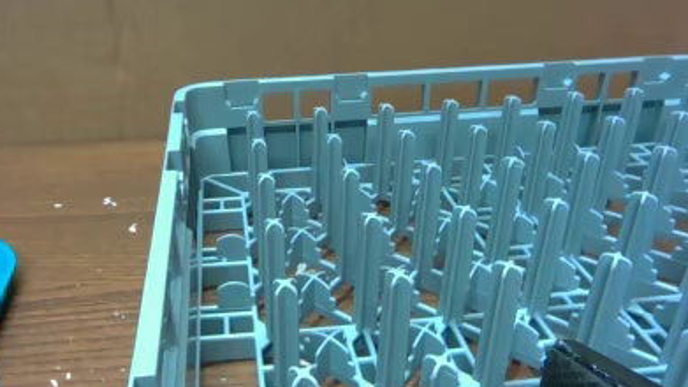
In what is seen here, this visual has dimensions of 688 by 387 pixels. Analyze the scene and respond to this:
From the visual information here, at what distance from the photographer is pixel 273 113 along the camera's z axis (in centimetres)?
51.9

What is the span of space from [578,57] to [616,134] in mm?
202

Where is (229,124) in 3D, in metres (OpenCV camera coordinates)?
(-0.099, -0.060, 0.485)

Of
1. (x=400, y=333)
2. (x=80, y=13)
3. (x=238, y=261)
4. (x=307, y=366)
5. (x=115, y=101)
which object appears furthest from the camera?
(x=115, y=101)

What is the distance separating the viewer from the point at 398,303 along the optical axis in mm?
283

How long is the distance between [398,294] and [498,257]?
0.494 ft

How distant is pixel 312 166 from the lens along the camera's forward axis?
1.619 feet

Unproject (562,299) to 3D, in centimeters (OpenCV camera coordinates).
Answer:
(14.2, 7.0, 40.4)

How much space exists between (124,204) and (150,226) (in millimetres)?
47

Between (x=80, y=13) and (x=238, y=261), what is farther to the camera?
(x=80, y=13)

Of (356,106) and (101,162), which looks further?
(101,162)

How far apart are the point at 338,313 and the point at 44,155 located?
0.393 m

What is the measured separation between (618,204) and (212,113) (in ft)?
1.174

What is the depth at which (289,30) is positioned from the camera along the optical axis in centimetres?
58.9

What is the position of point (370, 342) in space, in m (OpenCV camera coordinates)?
(0.014, 0.088, 0.350)

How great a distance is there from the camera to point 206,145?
18.96 inches

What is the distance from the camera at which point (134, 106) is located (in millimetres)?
602

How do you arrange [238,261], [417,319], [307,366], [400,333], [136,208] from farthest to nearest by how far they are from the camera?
[136,208] > [238,261] > [417,319] > [307,366] > [400,333]

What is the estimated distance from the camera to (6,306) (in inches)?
14.64

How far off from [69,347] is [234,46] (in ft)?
1.166

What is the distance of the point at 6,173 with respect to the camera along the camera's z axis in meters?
0.541

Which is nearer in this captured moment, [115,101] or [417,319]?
[417,319]

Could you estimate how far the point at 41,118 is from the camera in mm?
593
